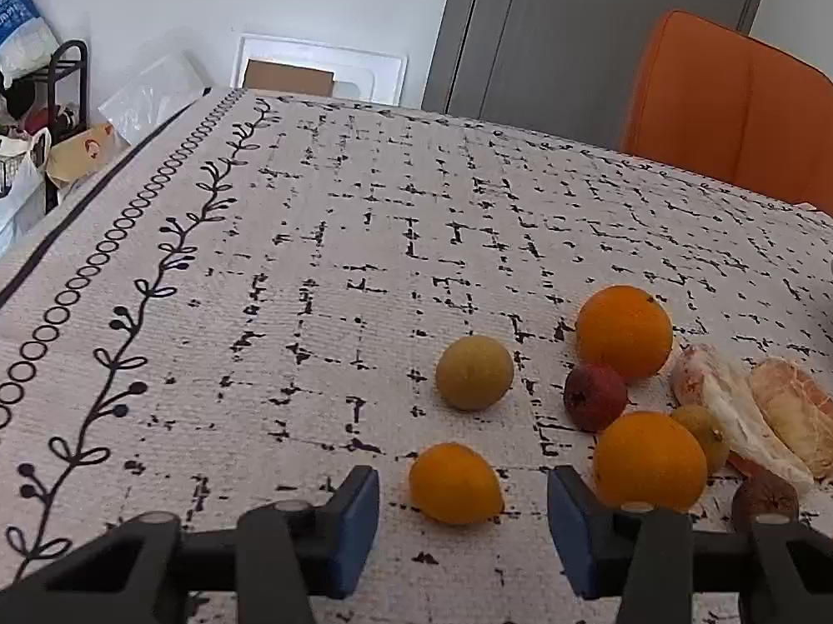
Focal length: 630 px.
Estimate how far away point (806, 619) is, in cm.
6.1
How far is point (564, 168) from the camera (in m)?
0.455
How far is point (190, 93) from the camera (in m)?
1.368
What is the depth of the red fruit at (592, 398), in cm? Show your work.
Actual size ≈ 2.3 cm
Edge pixels: (564, 398), (627, 398)
Apparent size = 627 − 564 = 63 px
Depth = focal length × actual size / apparent size = 630 × 2.3 / 63 = 23.0 cm
